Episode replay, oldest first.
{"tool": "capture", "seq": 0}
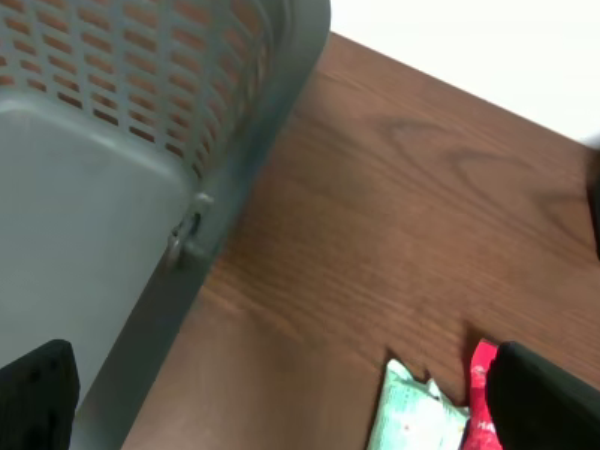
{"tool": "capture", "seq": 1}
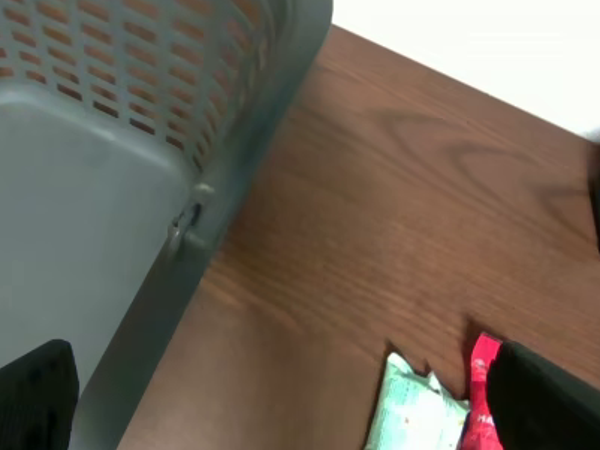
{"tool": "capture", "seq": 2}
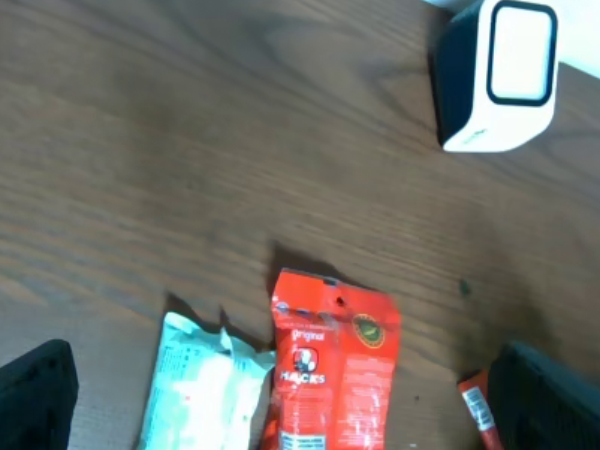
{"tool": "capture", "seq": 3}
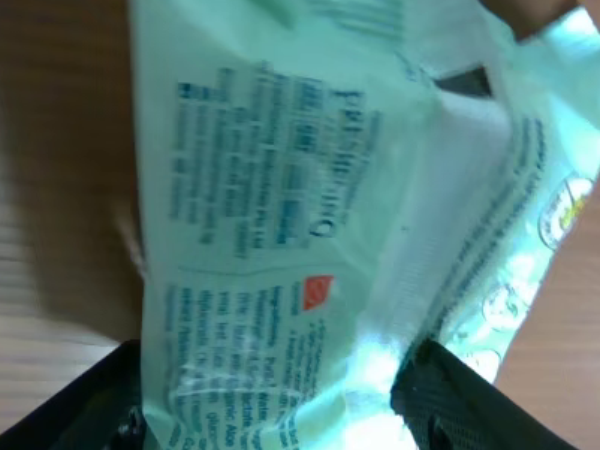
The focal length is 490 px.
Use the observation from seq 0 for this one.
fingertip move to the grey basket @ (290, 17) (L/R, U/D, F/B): right: 0.006 m; up: 0.048 m; forward: 0.168 m
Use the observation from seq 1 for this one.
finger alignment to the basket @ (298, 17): right: 0.010 m; up: 0.049 m
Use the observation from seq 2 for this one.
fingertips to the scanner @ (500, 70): 0.379 m
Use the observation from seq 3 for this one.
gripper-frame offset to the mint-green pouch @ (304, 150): right: 0.005 m; up: 0.043 m; forward: 0.006 m
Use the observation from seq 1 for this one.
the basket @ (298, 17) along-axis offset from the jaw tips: 0.162 m
